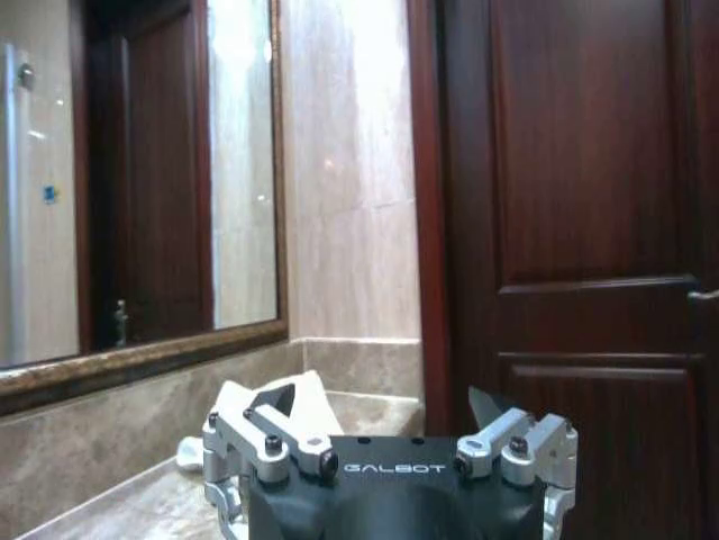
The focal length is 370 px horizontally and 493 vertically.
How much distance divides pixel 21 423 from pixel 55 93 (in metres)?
1.677

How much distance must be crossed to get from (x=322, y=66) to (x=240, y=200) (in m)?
0.433

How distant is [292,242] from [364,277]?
0.799 ft

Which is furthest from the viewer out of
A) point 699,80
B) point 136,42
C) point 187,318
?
point 136,42

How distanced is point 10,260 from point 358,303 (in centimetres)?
180.9

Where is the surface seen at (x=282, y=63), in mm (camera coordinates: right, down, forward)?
(-262, -502, 1170)

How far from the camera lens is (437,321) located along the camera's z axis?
950mm

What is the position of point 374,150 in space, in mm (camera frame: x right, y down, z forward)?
(31, -266, 1062)

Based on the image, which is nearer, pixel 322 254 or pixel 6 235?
pixel 322 254

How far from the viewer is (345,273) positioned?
108.3 centimetres

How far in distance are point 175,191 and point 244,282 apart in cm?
51.4

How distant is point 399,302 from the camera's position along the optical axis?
1.011m

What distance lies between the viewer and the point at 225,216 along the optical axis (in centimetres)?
127.0

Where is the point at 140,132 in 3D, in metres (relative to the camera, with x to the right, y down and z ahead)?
(-0.974, -0.457, 1.581)

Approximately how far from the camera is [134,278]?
5.159ft

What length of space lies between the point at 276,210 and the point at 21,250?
5.200 ft

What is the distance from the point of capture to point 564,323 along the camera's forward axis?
3.064ft

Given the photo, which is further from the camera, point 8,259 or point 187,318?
point 8,259

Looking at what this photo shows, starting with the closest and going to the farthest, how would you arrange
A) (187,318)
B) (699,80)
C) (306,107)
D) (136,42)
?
(699,80) < (306,107) < (187,318) < (136,42)

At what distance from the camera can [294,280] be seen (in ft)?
3.669

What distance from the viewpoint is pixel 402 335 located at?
39.41 inches

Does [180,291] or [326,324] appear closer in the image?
[326,324]

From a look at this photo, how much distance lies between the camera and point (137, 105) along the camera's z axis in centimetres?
159.3
